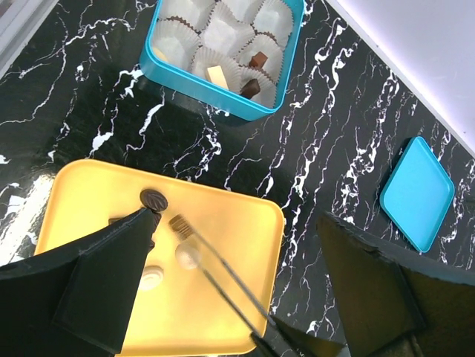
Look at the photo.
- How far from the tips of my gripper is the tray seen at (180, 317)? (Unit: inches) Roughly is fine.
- About 11 in.
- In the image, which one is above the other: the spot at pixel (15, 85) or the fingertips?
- The spot at pixel (15, 85).
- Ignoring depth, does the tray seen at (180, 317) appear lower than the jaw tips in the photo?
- Yes.
